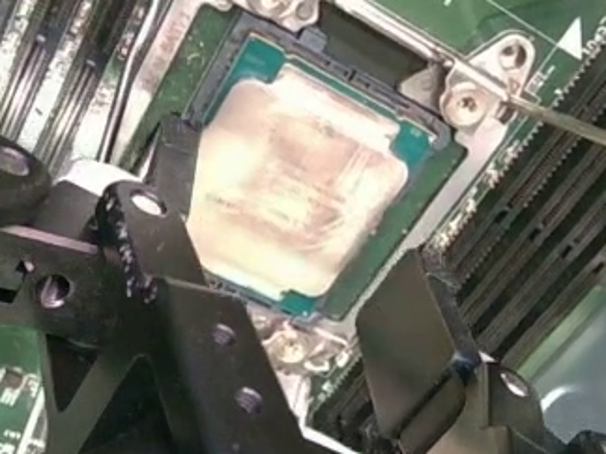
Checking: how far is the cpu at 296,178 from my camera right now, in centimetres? 15.6
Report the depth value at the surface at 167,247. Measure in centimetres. 10.1
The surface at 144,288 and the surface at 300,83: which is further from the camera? surface at 300,83
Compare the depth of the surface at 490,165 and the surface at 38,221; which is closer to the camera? surface at 38,221
